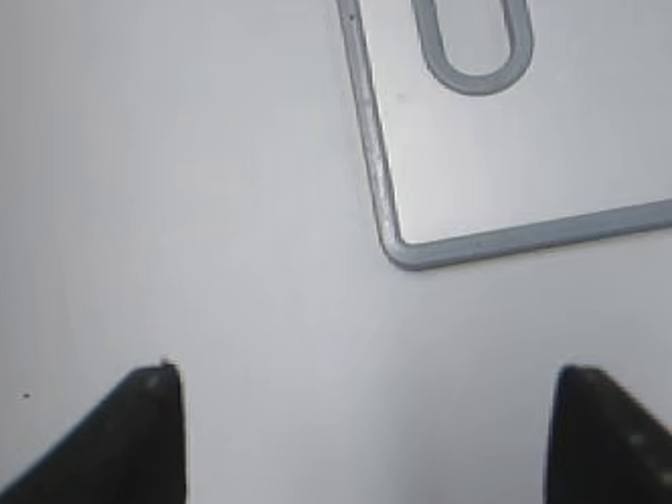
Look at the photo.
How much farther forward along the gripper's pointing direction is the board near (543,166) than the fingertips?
22.9 centimetres
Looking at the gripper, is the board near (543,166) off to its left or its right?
right
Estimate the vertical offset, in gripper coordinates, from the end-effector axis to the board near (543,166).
down 4.7 centimetres
